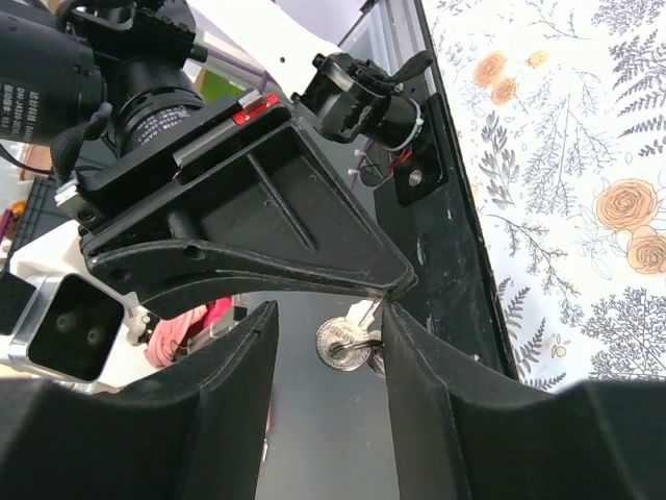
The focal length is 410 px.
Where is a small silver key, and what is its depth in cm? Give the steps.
Pixel: (338, 333)
Edge pixels: (321, 326), (370, 336)
Size in pixels = √((370 - 321)² + (336 - 326)²) = 50 px
Physical size ≈ 1.8 cm
Depth = focal length · physical size / size in pixels = 410 · 1.8 / 50 = 14.8 cm
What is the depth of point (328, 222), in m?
0.156
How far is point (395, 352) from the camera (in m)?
0.104
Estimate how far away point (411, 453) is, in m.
0.083
